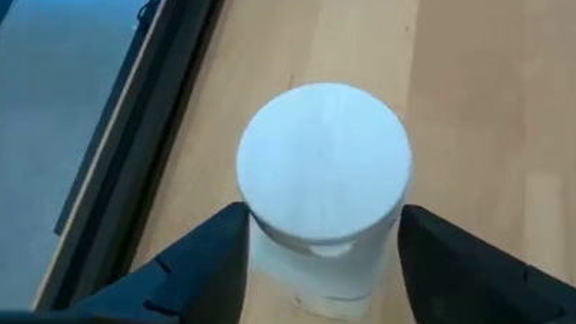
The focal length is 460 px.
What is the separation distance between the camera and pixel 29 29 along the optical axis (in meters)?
1.46

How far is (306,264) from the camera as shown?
0.11 metres

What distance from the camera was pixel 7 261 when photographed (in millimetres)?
1115

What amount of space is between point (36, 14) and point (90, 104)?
0.47m

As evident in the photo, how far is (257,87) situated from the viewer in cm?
20.9

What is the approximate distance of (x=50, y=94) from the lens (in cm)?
132.9

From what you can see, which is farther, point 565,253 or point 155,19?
point 155,19

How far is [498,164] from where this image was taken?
0.580 ft

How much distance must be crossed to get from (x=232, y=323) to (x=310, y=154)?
3.7cm

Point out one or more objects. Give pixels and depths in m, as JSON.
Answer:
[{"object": "small white-capped bottle", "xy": [322, 176], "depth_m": 0.096}]

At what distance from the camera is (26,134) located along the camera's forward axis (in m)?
1.28

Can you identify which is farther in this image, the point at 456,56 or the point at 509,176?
the point at 456,56

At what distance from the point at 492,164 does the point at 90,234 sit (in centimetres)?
15.6

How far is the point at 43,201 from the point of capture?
117.5 cm

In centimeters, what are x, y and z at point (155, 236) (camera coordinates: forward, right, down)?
(18.6, -5.3, 3.0)

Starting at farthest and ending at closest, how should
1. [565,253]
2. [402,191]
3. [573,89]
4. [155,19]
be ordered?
[155,19], [573,89], [565,253], [402,191]

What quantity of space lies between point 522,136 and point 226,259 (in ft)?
0.48

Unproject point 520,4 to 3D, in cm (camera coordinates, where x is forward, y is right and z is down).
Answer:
(20.5, 10.5, -7.1)
